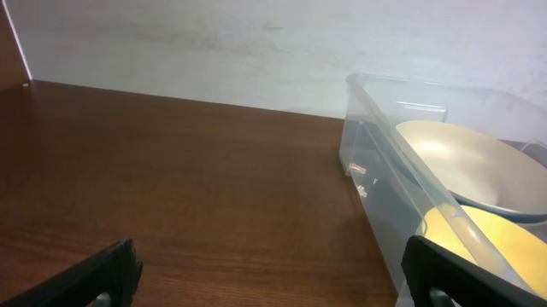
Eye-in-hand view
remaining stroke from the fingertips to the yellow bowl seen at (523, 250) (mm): 115
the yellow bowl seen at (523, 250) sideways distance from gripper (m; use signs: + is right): 0.23
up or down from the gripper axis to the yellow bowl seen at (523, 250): down
